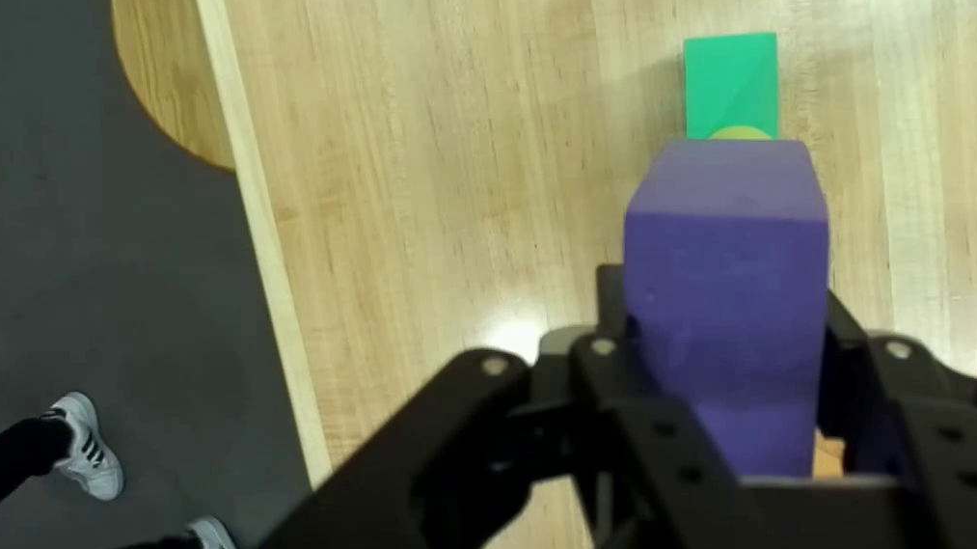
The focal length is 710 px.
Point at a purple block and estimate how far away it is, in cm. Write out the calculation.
Pixel: (729, 304)
Opposite edges: (626, 304), (826, 310)
Apparent size = sqrt((826 - 626)^2 + (310 - 304)^2) = 200 px
Real size: about 3.8 cm
Depth = focal length * real size / apparent size = 710 * 3.8 / 200 = 13.5 cm
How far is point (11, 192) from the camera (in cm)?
176.5
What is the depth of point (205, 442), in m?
1.804
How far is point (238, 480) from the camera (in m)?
1.808
